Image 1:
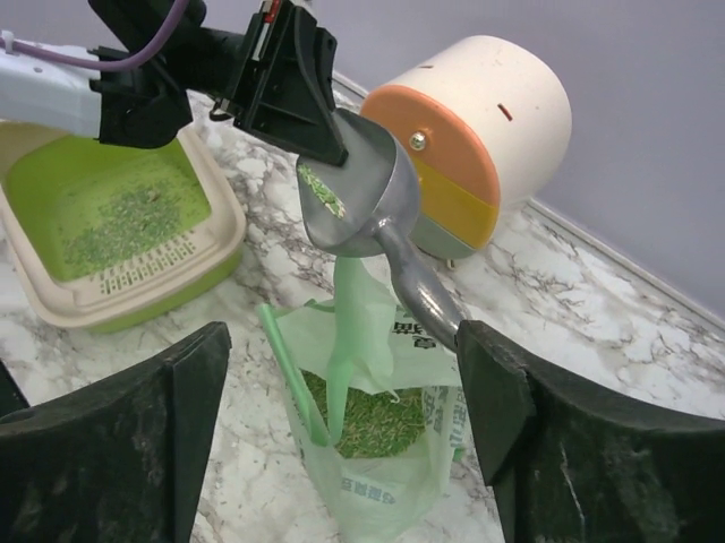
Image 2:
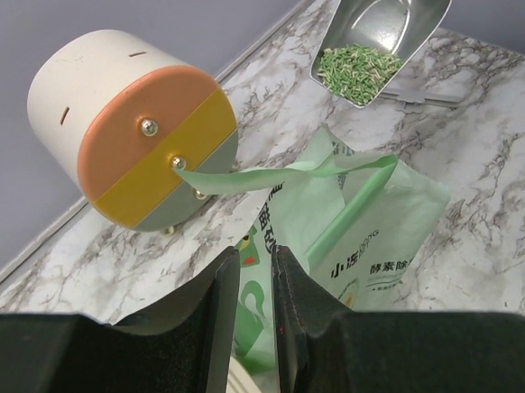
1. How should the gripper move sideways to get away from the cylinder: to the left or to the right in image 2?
right
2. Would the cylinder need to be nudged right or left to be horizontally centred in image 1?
left
